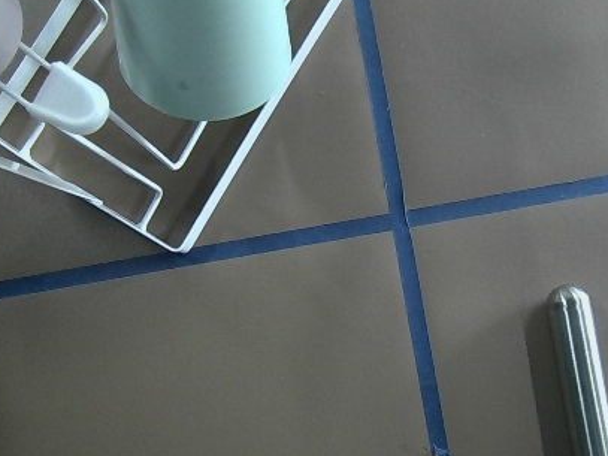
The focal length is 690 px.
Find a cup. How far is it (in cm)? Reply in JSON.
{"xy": [202, 39], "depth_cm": 26.7}
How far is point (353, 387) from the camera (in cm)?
39.1
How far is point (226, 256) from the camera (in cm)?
39.3
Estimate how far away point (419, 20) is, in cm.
39.4
